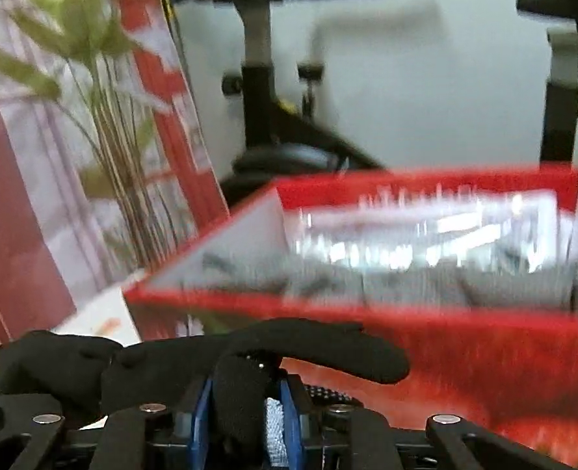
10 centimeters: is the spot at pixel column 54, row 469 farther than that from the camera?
no
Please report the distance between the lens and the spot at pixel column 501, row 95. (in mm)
998 millimeters
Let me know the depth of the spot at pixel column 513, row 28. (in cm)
92.5 centimeters
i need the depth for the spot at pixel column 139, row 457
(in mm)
76 millimeters
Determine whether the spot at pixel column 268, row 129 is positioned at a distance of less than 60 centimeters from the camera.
no
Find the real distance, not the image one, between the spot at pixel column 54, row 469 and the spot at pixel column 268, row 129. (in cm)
93.4 centimeters
